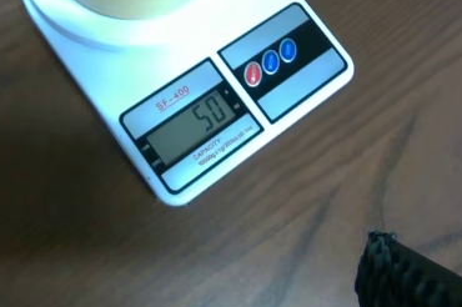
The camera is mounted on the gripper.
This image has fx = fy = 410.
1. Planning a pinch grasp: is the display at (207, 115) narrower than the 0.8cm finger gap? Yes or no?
no
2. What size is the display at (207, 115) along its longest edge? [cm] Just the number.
5
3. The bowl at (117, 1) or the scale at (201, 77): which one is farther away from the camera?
scale
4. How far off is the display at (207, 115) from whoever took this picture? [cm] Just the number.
24
